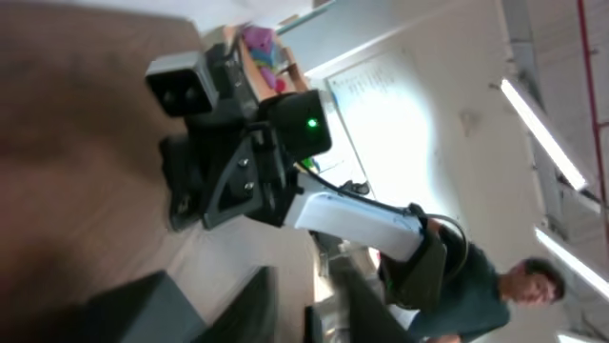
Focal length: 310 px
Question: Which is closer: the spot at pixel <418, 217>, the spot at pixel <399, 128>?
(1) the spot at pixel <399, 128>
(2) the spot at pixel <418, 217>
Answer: 2

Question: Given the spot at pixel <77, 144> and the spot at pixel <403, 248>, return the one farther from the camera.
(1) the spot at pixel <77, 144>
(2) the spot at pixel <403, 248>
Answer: 2

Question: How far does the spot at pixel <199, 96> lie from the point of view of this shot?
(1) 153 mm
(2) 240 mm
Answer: 2

